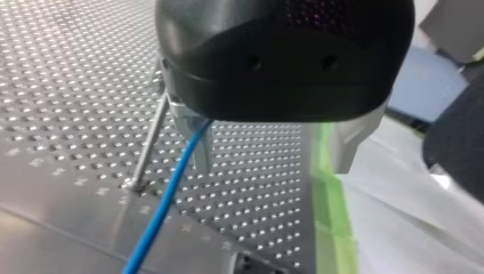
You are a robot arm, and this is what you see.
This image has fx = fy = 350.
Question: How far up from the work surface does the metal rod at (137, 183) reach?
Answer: 9.7 cm

